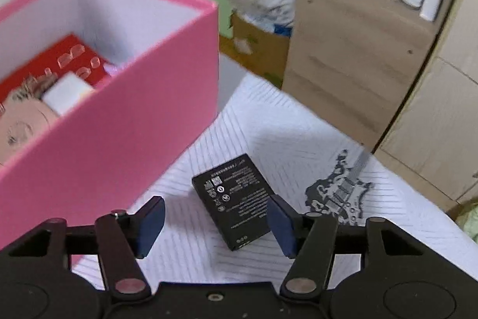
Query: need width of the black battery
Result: The real width of the black battery is roughly 50 millimetres.
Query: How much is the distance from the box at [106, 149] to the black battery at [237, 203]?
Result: The distance separating the box and the black battery is roughly 101 millimetres.
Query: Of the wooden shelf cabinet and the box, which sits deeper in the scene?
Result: Comparing the wooden shelf cabinet with the box, the object at greater depth is the wooden shelf cabinet.
